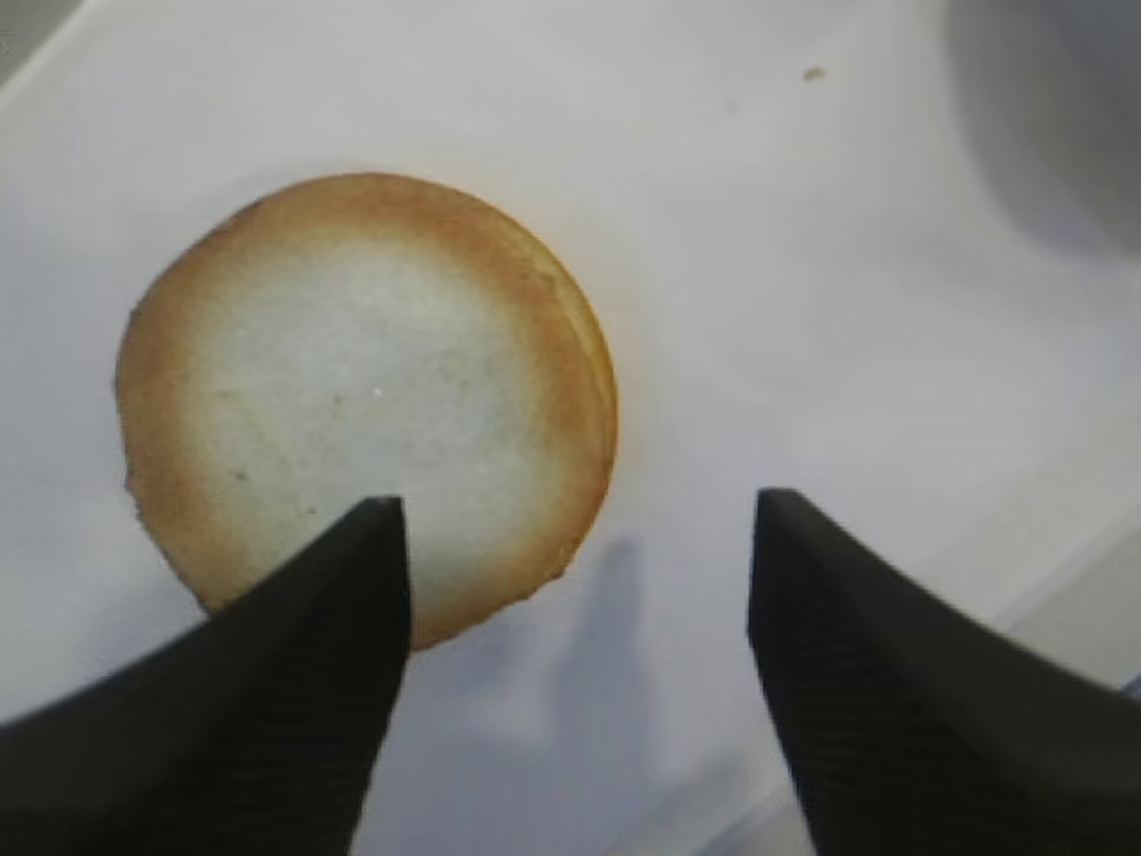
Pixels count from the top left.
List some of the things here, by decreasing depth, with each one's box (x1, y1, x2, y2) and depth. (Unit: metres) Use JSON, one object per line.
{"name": "white tray", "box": [0, 0, 1141, 856], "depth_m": 0.186}
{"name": "round golden-brown cookie", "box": [116, 173, 617, 649], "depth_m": 0.166}

